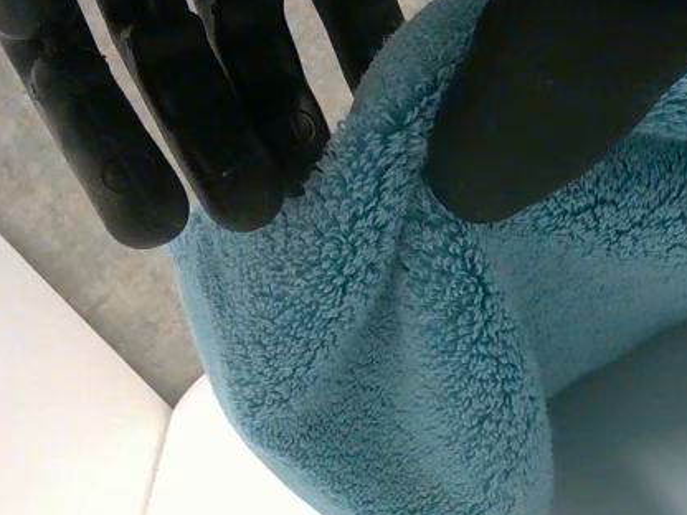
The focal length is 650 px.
The estimated depth of point (68, 436) from the camera is 517 mm.
Of point (154, 387) and point (98, 434), the one with the larger depth is point (154, 387).
The camera sees point (124, 454) at a depth of 567 mm.
